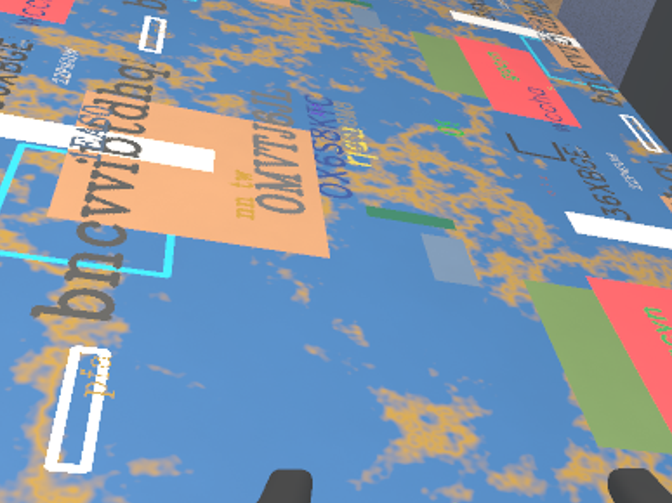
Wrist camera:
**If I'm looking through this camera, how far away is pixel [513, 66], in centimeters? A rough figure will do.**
It's roughly 66 centimeters from the lens.

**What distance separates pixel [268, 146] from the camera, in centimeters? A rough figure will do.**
Depth: 46 centimeters.

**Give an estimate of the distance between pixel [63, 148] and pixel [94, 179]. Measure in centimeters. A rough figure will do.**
Estimated: 3 centimeters.

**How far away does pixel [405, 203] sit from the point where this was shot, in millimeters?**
Around 440 millimeters.

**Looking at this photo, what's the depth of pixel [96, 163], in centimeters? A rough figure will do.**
About 40 centimeters from the camera.

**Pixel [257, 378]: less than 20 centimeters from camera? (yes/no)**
No.

